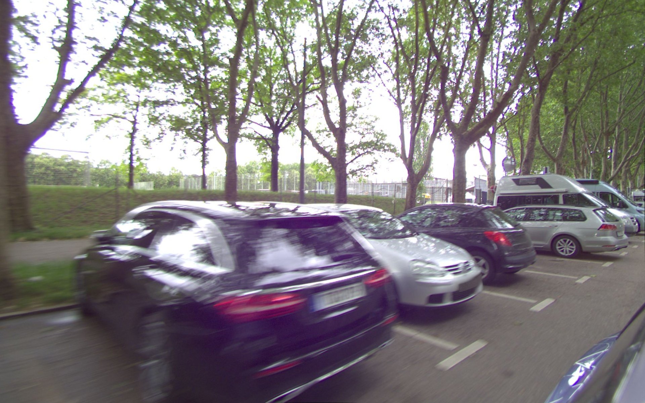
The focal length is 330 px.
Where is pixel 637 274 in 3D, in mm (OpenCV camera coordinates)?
(6483, 1500, 6775)

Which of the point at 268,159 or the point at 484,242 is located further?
the point at 268,159

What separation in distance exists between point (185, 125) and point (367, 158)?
22600mm

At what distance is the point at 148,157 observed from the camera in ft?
91.0

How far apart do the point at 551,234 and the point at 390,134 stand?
92.8 ft

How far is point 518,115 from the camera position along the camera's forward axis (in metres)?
34.6

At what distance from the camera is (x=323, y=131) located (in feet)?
121

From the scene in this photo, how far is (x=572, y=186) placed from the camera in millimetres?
13264

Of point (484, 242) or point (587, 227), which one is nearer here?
point (484, 242)

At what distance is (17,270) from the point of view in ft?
18.2

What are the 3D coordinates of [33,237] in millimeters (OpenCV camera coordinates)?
(-8209, 1098, 9597)

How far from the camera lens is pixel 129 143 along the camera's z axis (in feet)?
78.8

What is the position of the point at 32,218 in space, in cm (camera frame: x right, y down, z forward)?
(-908, 64, 1059)

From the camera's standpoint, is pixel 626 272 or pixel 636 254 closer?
pixel 626 272

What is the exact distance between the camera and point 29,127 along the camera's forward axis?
10412 millimetres

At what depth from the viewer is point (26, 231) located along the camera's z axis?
10.2 metres

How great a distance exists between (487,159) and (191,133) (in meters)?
27.5

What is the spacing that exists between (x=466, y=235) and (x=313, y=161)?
29.7 metres

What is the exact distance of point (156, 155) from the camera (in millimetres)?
27493

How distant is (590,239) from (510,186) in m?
6.63

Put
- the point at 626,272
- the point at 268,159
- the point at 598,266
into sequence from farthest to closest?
the point at 268,159 → the point at 598,266 → the point at 626,272

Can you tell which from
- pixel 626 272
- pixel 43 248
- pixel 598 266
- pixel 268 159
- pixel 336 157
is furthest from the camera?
pixel 268 159

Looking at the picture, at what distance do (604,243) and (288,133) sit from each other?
27831 millimetres
